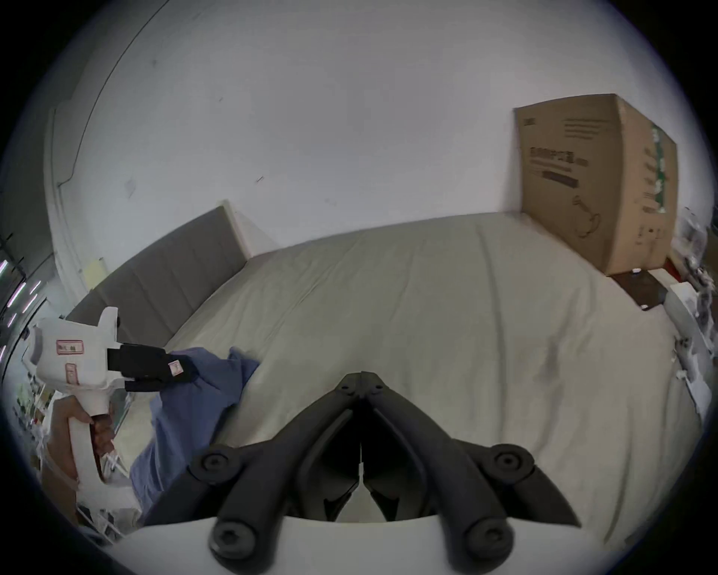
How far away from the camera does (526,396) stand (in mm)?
216

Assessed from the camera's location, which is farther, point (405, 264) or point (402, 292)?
point (405, 264)

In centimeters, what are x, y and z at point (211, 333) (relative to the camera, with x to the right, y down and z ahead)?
(-47.2, 14.5, 56.3)

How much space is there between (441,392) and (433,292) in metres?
0.246

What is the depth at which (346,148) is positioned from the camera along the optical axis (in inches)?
31.29

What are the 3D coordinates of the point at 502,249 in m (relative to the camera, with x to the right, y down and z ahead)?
(0.435, -0.118, 0.544)

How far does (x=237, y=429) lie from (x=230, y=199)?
114.6 cm

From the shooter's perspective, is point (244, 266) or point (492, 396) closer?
point (492, 396)

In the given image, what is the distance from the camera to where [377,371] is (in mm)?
335

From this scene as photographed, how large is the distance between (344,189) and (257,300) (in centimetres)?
61.5

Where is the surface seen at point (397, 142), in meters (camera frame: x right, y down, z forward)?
(0.163, -0.611, 0.752)

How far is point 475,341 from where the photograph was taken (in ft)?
1.075

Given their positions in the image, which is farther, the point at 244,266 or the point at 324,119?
the point at 244,266

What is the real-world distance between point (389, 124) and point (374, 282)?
2.240 ft

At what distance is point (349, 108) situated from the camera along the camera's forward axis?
2.253ft

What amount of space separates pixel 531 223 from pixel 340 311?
2.687 ft

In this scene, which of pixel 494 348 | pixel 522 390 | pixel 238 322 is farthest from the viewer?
pixel 238 322

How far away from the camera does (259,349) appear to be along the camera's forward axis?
1.474 feet

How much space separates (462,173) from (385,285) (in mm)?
673

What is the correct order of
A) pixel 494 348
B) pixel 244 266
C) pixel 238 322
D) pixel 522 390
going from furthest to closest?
pixel 244 266, pixel 238 322, pixel 494 348, pixel 522 390

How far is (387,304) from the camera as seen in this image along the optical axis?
0.476 m

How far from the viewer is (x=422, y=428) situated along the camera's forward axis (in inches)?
2.44

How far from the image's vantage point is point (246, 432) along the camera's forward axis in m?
0.275
